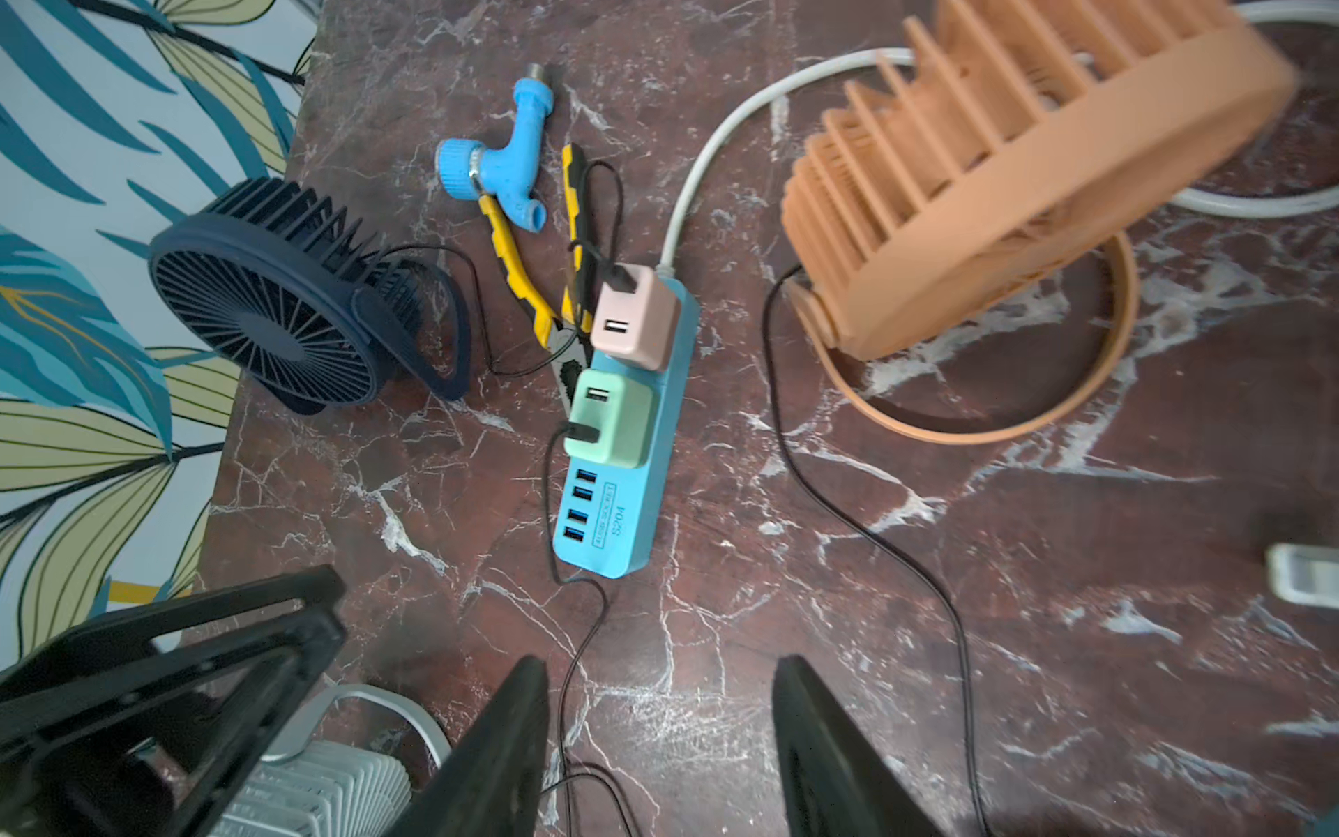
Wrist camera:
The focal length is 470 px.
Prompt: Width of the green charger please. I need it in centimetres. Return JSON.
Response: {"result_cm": 4.1}

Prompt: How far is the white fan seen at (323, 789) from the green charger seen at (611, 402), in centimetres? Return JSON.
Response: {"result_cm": 24.3}

